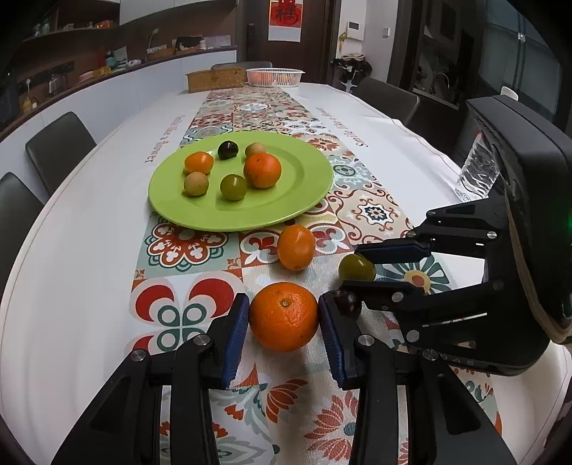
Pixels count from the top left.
Question: In the image, going from the small orange fruit seen at (282,315) to the dark fruit seen at (229,149), is the direction up or down?
a: down
b: up
Answer: b

Question: From the big orange seen at (263,168), is the white basket seen at (259,76) down or up in the frame?
a: up
b: down
Answer: a

Question: Starting from the green plate seen at (306,178), which way in the image do you go to reach the white basket seen at (259,76): up or down?
a: up
b: down
Answer: a

Question: So the gripper opens to 2 in. Is the big orange seen at (263,168) narrow enough for it?
a: No
b: Yes
Answer: b

